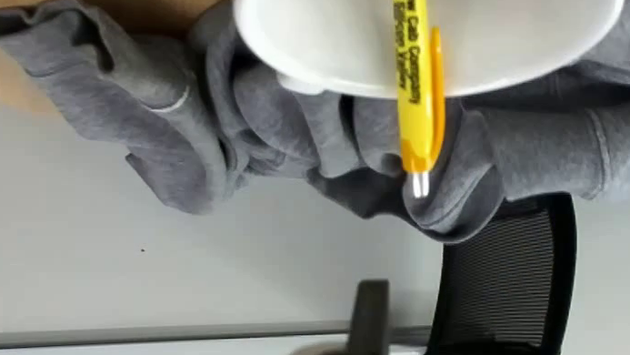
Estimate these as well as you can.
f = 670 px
Q: Which has the lower depth value, point x=565, y=292 or the mug at x=519, y=9? Answer in a sentence.
A: Looking at point x=565, y=292 and the mug at x=519, y=9, the camera sits closer to the mug at x=519, y=9.
Q: If you measured straight from point x=95, y=283 to the pen at x=410, y=45 with a ruler, what would you get (centimetres)? A rough figure will do. Answer in a sentence.
A: Measured point to point, point x=95, y=283 and the pen at x=410, y=45 are 128 cm apart.
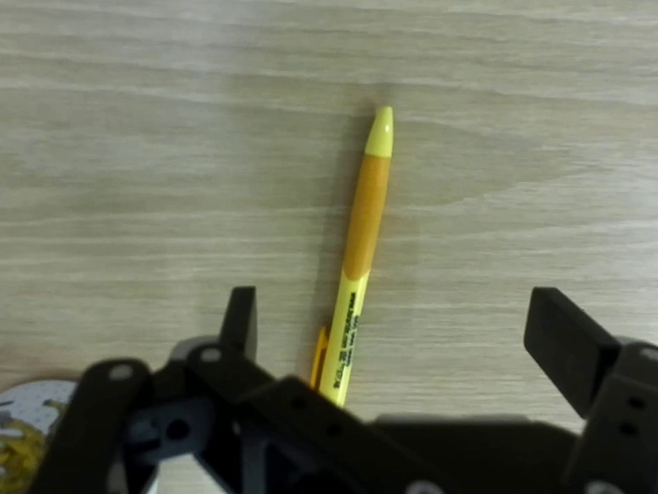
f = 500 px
Q: Which has the lower depth value, point x=503, y=467 or the yellow pen at x=365, y=219? Answer in a sentence.
A: Looking at point x=503, y=467 and the yellow pen at x=365, y=219, the camera sits closer to point x=503, y=467.
Q: If you measured straight from the yellow pen at x=365, y=219 to point x=503, y=467 with a ruler, what would you get (centimetres)? A rough figure will do. Answer in a sentence.
A: Measured point to point, the yellow pen at x=365, y=219 and point x=503, y=467 are 10 cm apart.
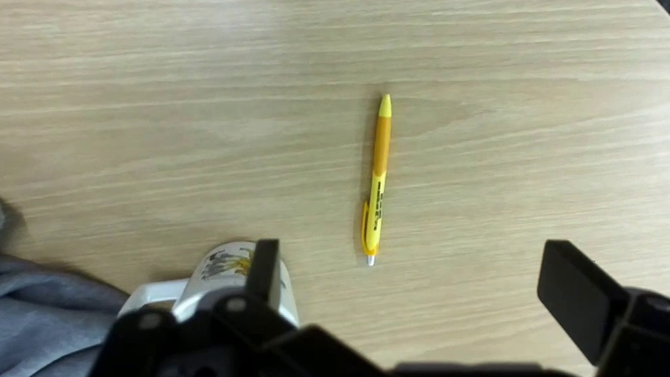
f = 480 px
Q: Which has the lower depth value, the yellow pen at x=379, y=177 or point x=234, y=312? Answer in a sentence.
A: Looking at the yellow pen at x=379, y=177 and point x=234, y=312, the camera sits closer to point x=234, y=312.
Q: If you measured straight from the mug at x=228, y=261 to the yellow pen at x=379, y=177 with a ruler, what would you get (centimetres)? A rough figure will do. Answer in a sentence.
A: Measured point to point, the mug at x=228, y=261 and the yellow pen at x=379, y=177 are 13 cm apart.
